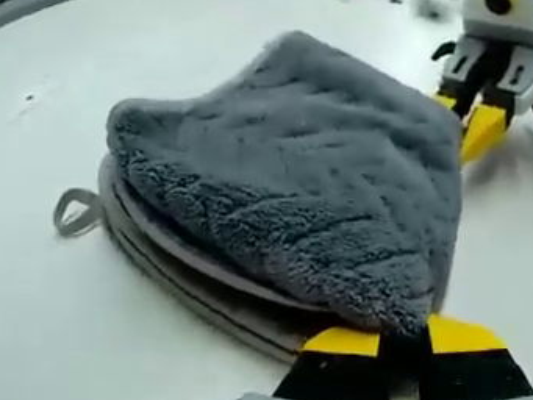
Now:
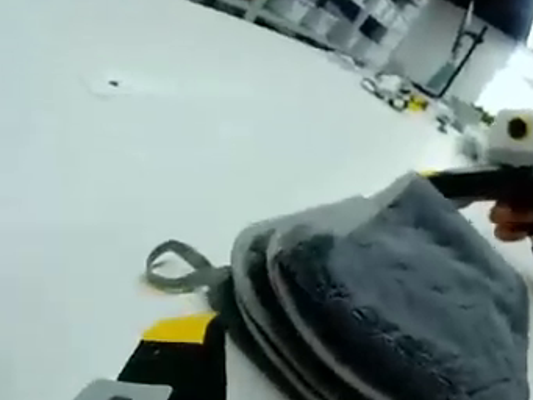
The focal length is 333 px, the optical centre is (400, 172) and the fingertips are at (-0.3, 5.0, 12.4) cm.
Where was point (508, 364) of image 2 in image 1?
[387, 201]
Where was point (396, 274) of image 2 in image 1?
[239, 131]
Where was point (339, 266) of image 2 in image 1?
[159, 139]
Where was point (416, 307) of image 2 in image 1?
[250, 157]
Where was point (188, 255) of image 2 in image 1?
[82, 196]
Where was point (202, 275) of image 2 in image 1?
[93, 209]
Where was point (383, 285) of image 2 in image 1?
[213, 144]
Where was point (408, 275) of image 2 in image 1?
[255, 128]
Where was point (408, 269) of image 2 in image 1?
[257, 122]
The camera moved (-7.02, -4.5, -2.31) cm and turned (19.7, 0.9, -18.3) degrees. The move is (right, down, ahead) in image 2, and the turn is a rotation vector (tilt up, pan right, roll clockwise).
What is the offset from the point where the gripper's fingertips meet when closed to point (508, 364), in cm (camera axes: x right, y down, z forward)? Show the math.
Same point in image 1: (387, 201)
Lens distortion: too large to triangulate
Estimated depth ≈ 13.8 cm
Right of the camera ≈ 5.3 cm
Down from the camera ≈ 9.5 cm
Offset = (right, down, depth) − fingertips = (5.3, 9.5, 13.8) − (-0.3, 5.0, 12.4) = (5.6, 4.5, 1.4) cm
If I closed now, would that point be between the fingertips? no
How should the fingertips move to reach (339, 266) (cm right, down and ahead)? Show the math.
Same point in image 1: (159, 139)
Lens distortion: too large to triangulate
Estimated depth ≈ 12.3 cm
Right of the camera = (x − centre x) × depth / focal length = (339 − 400) × 12.3 / 333 = -2.3 cm
Down from the camera = (y − centre y) × depth / focal length = (266 − 172) × 12.3 / 333 = 3.5 cm
Offset = (right, down, depth) − fingertips = (-2.3, 3.5, 12.3) − (-0.3, 5.0, 12.4) = (-2.0, -1.5, -0.1) cm
If I closed now, would that point be between the fingertips? maybe
